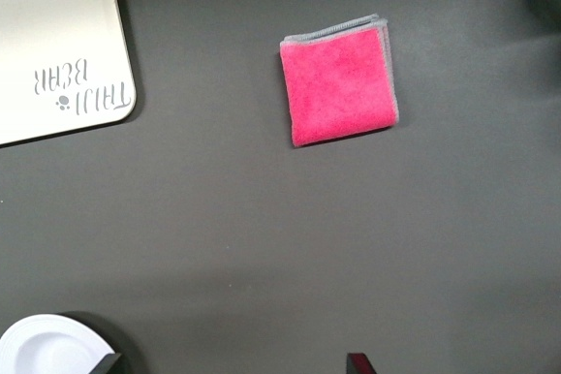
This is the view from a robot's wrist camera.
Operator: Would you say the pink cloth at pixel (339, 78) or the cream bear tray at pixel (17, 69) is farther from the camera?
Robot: the cream bear tray
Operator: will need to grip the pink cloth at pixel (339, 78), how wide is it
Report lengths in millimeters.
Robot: 119 millimeters
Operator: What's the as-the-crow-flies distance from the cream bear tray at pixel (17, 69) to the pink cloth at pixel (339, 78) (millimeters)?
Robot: 420 millimeters
